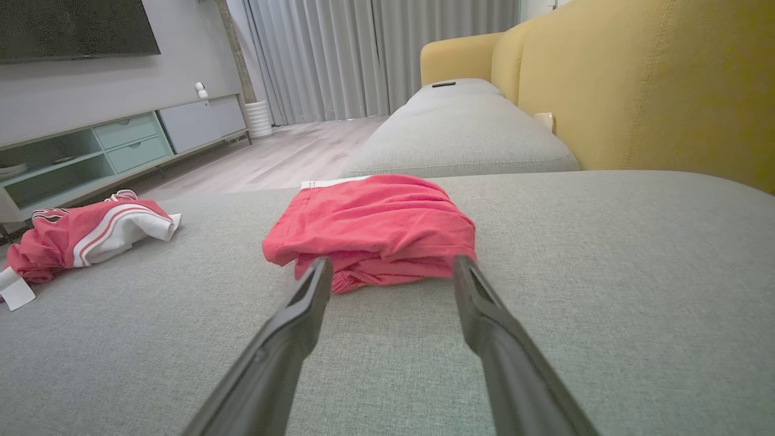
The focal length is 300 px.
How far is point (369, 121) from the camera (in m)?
3.551
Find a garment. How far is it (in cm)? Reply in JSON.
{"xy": [380, 221], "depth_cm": 23.3}
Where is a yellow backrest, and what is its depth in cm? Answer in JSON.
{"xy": [646, 71], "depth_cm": 47.6}
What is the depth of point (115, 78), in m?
2.137
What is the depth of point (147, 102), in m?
2.395
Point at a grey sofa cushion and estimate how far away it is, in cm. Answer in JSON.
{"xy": [628, 253], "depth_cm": 25.3}
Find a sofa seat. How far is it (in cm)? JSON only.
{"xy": [458, 132], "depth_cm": 77.8}
